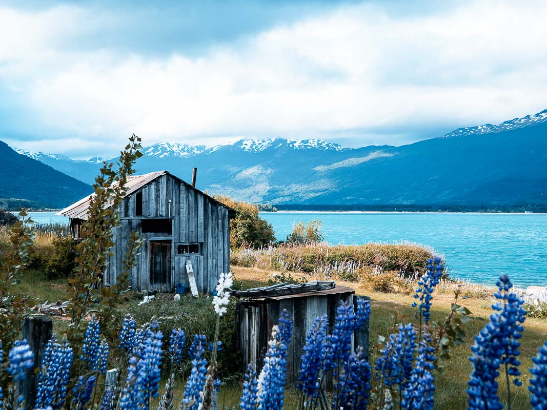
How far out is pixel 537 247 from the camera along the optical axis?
58213 mm

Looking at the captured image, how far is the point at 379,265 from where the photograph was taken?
1098 inches

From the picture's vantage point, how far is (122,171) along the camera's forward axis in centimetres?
435

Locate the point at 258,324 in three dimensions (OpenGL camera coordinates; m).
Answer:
(-0.25, -2.04, -7.09)

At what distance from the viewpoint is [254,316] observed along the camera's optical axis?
720cm

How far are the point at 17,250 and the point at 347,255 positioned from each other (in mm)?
25529

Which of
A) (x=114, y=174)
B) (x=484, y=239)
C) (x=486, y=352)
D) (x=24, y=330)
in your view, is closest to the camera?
(x=486, y=352)

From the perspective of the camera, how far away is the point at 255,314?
23.5 feet

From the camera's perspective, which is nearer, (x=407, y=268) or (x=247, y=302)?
(x=247, y=302)

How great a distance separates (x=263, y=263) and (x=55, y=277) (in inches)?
490

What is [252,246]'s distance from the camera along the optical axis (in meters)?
34.2

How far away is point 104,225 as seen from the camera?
4055mm

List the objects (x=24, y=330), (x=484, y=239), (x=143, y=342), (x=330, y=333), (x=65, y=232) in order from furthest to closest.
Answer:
1. (x=484, y=239)
2. (x=65, y=232)
3. (x=330, y=333)
4. (x=24, y=330)
5. (x=143, y=342)

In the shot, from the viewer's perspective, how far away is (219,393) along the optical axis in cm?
664

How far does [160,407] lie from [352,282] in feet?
75.0

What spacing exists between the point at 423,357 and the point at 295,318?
16.1ft

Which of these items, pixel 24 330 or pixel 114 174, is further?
pixel 114 174

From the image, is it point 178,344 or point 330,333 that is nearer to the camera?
point 178,344

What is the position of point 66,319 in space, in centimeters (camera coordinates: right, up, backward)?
(-643, -356, -1284)

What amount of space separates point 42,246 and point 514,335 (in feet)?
76.3

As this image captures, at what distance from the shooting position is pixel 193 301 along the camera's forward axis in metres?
11.0

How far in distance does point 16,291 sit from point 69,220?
22.6 ft

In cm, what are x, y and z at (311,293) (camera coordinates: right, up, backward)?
(65, -152, -714)
